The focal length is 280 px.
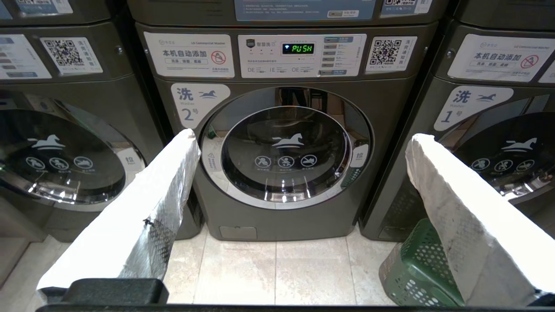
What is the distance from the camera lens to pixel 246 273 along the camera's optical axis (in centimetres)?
121.0

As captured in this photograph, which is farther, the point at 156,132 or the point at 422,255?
the point at 422,255

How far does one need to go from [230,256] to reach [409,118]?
3.000 feet

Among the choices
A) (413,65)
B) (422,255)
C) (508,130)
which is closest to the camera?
(413,65)

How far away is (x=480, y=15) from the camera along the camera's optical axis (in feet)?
1.932

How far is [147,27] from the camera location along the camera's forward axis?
23.25 inches

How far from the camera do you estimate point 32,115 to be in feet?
2.516

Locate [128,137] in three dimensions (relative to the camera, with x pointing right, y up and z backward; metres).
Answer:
(-0.436, 0.064, -0.826)

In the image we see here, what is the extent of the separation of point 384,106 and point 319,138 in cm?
20.0

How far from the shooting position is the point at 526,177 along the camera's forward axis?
95.9cm

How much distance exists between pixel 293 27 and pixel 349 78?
0.190 meters

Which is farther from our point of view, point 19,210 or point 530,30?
point 19,210

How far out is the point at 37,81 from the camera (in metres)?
0.670

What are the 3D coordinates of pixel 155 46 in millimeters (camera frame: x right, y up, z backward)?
(-267, 244, -619)

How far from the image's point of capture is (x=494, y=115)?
0.759 m

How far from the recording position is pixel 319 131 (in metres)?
0.834

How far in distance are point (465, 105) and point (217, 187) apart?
77.8 cm

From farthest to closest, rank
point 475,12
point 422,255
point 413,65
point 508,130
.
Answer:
point 422,255 → point 508,130 → point 413,65 → point 475,12

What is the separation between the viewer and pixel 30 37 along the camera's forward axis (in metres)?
0.599

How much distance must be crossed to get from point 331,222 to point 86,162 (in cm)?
92.0

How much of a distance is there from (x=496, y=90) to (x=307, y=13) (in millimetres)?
509

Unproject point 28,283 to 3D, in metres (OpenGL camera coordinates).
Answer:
(-1.029, -0.510, -1.167)

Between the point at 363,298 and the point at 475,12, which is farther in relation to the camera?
the point at 363,298
